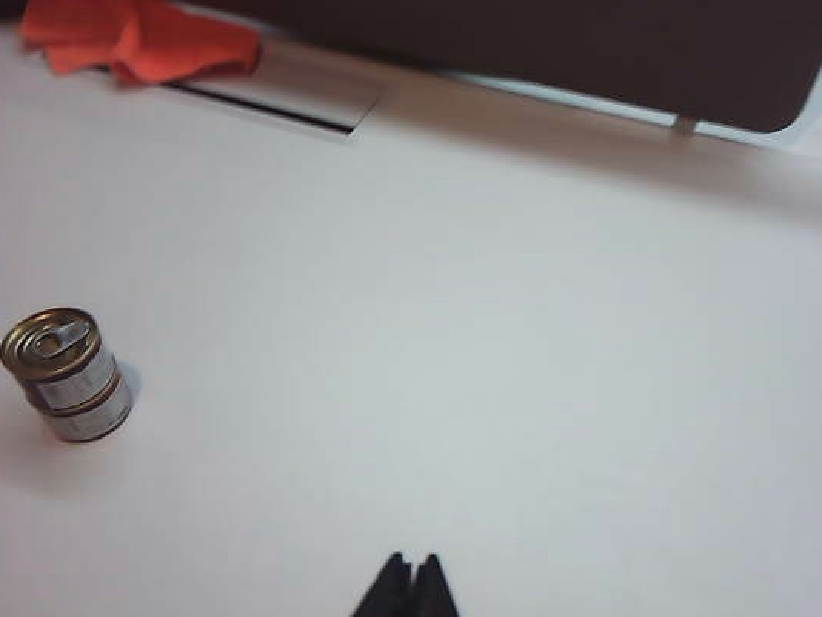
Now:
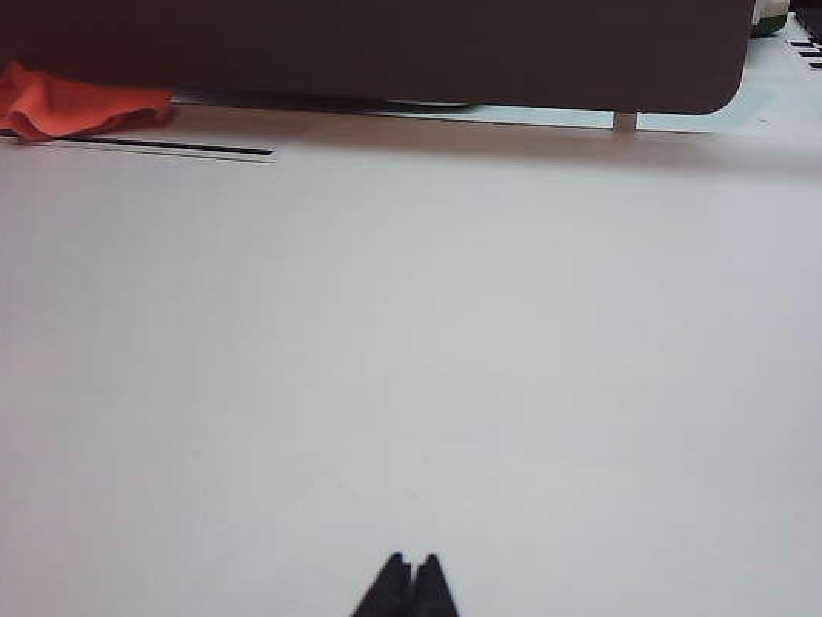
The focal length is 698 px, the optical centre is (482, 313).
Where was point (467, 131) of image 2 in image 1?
[533, 114]
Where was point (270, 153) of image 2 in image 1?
[350, 131]
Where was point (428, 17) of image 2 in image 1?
[510, 5]
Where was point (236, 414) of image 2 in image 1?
[334, 459]
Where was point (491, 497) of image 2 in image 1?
[515, 565]
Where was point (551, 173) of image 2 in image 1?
[605, 190]
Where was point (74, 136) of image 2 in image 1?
[168, 82]
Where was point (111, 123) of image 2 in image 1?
[202, 70]
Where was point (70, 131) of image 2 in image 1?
[164, 76]
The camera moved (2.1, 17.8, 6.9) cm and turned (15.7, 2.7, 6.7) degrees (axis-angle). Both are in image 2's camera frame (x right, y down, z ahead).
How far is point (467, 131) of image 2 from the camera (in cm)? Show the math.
Same point in image 1: (533, 114)
Lens distortion: small
Without the rotation = (533, 114) rotated by (-15.7, -2.7, -6.7) degrees = (487, 308)
Disparity in y = 308 - 131 = 177 px
Pixels from centre = 308 - 313 = -5 px
Depth = (focal length * move down - pixels from centre * move ahead) / disparity = (698 * 17.8 - (-5) * 6.9) / 177 = (12424.4 - (-34.5)) / 177 = 12458.9 / 177 = 70.4 cm
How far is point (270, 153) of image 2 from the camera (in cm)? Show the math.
Same point in image 1: (350, 131)
Lens distortion: small
Without the rotation = (350, 131) rotated by (-15.7, -2.7, -6.7) degrees = (311, 343)
Disparity in y = 343 - 153 = 190 px
Pixels from centre = 343 - 313 = 30 px
Depth = (focal length * move down - pixels from centre * move ahead) / disparity = (698 * 17.8 - 30 * 6.9) / 190 = (12424.4 - 207) / 190 = 12217.4 / 190 = 64.3 cm
